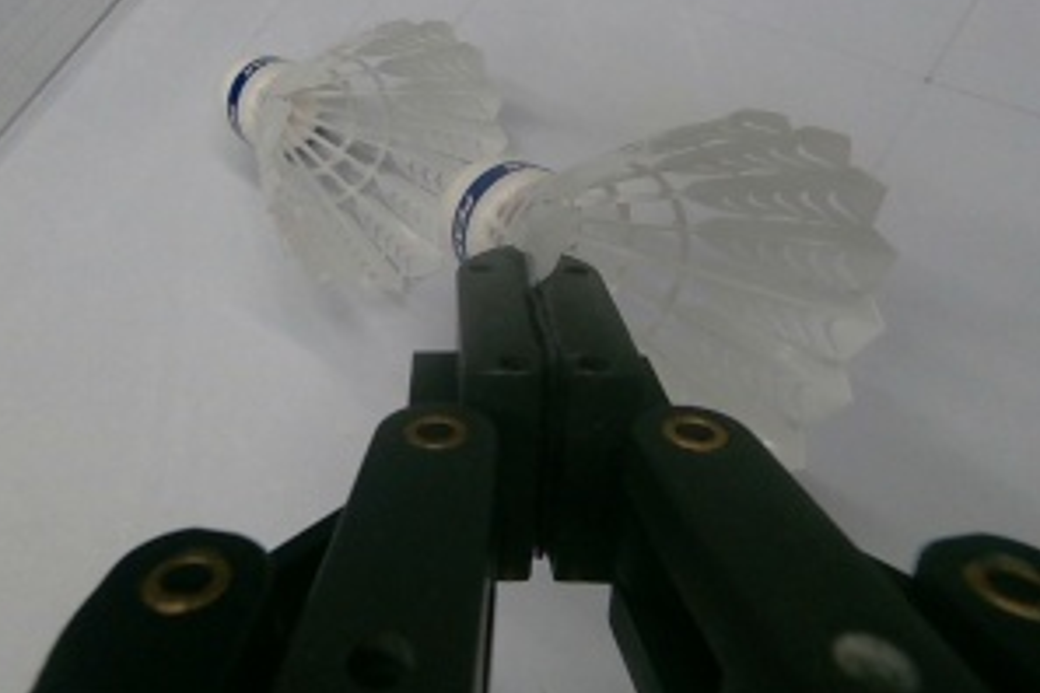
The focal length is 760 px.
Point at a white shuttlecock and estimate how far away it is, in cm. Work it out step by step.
Pixel: (365, 120)
Endpoints: (338, 47), (431, 270)
Apparent size = sqrt((431 - 338)**2 + (270 - 47)**2) = 242 px
True size ~ 5.8 cm
Depth = focal length * true size / apparent size = 760 * 5.8 / 242 = 18.2 cm
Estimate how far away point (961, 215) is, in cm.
16.5
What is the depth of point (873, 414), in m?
0.154
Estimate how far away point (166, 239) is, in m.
0.219
